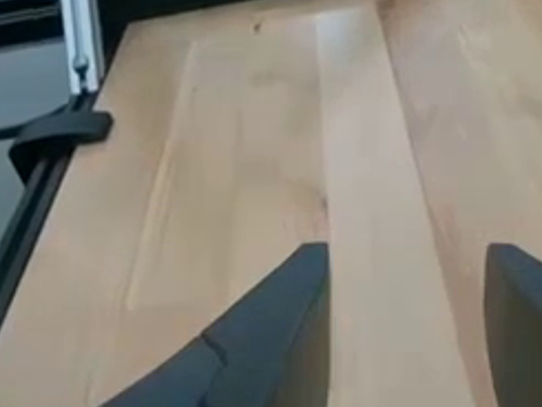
### Check the photo: how much farther is the spot at pixel x=124, y=45 than the spot at pixel x=32, y=299 (inches)? Just the number.
8.0

### Farther one, the spot at pixel x=501, y=173 or the spot at pixel x=315, y=34?
spot at pixel x=315, y=34

### In this image, which is closer: the spot at pixel x=485, y=220 or the spot at pixel x=105, y=142?
spot at pixel x=485, y=220

